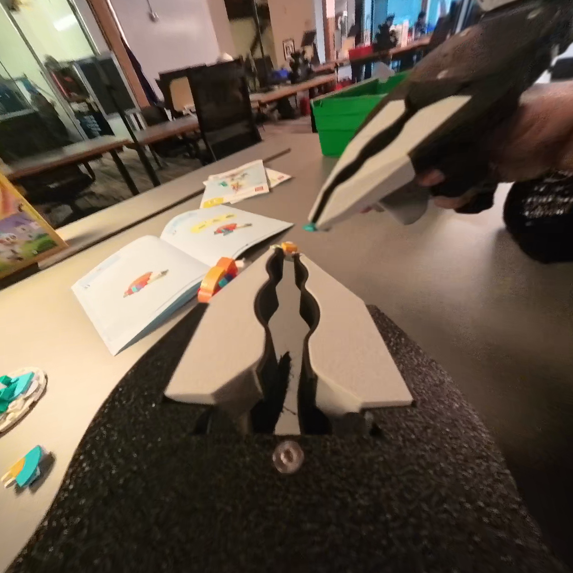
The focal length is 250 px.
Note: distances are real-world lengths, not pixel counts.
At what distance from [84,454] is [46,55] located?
679.7 centimetres

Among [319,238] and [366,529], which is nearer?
[366,529]

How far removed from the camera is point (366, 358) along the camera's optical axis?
7.5 cm

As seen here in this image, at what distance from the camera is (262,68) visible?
15.182 ft

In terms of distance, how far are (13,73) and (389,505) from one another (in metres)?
6.766

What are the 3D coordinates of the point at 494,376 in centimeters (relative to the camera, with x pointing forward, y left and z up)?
(15.9, -12.9, -5.5)

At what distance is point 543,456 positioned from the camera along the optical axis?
0.128 meters

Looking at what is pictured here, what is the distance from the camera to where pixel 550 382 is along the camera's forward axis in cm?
15.1

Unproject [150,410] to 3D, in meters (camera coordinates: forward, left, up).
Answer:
(0.062, 0.033, -0.030)

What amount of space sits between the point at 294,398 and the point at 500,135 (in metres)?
0.213

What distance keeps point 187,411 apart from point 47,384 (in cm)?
24.5

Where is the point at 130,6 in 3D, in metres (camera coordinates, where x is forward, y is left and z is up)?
(4.713, 2.999, 5.386)

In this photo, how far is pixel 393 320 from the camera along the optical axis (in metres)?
0.202

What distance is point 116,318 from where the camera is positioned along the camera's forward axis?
0.854 feet

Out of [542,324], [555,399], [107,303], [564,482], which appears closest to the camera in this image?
[564,482]

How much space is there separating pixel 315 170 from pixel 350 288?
33.8 cm

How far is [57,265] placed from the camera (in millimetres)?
386

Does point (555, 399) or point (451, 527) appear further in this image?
point (555, 399)

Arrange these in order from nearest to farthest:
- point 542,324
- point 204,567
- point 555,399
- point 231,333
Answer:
point 204,567, point 231,333, point 555,399, point 542,324

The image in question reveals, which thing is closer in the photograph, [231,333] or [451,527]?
[451,527]

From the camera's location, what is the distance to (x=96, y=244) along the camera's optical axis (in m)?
0.430

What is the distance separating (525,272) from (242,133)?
2290 millimetres

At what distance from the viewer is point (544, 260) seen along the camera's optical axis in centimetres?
21.9
